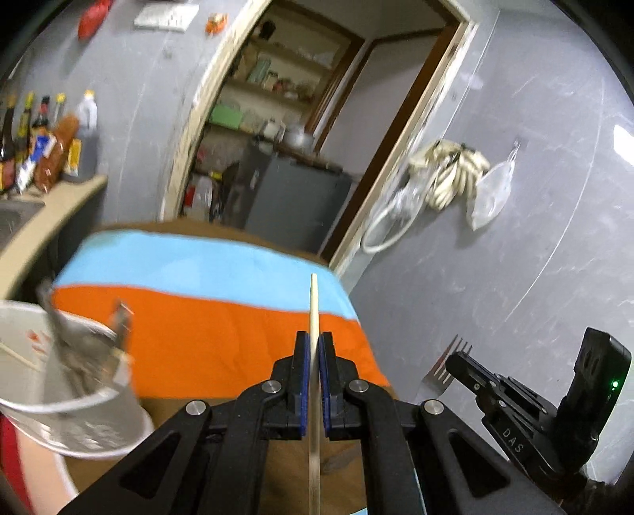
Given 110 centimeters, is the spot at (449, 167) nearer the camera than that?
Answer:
yes
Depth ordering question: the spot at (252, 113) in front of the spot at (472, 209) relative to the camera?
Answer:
no
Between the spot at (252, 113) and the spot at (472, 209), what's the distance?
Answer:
about 178.0 centimeters
